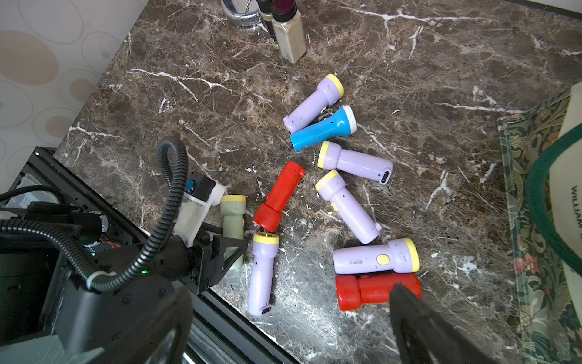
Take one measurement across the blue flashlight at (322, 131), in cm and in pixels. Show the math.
Physical size ≈ 11.2 cm
Edge pixels: (293, 145), (354, 117)
Size in the image = √((354 − 293)² + (145 − 117)²) = 67 px
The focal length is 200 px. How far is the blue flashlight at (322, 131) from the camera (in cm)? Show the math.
Distance from the camera = focal length × physical size ÷ size in the image = 200 × 11.2 ÷ 67 = 33.4 cm
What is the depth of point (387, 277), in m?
0.304
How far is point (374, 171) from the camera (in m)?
0.332
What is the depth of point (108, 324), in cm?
15.5
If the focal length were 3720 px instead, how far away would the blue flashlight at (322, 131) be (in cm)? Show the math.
Distance from the camera = focal length × physical size ÷ size in the image = 3720 × 11.2 ÷ 67 = 621.9 cm
